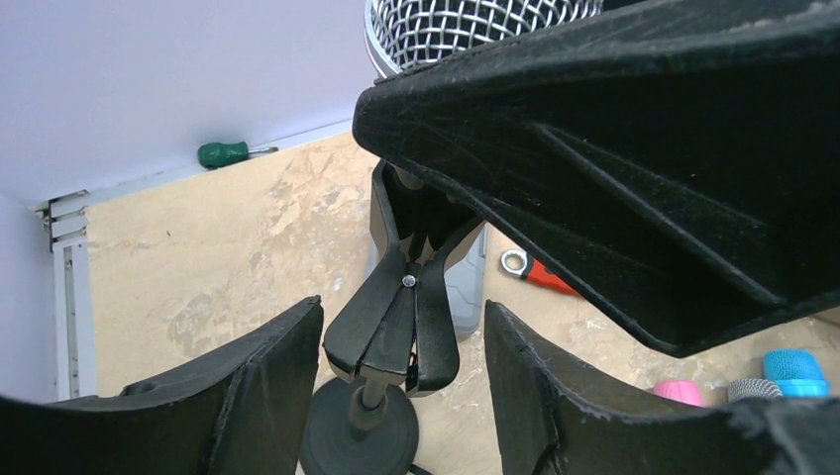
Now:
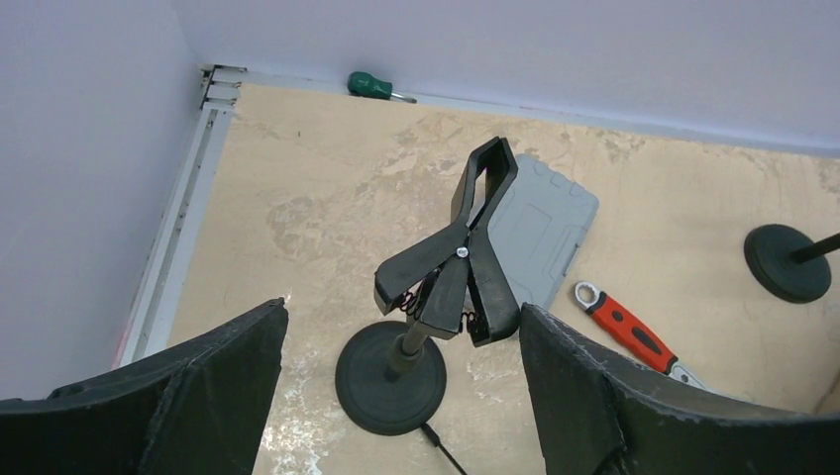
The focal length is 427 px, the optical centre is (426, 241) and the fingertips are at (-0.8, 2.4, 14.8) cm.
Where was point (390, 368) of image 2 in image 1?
[357, 428]
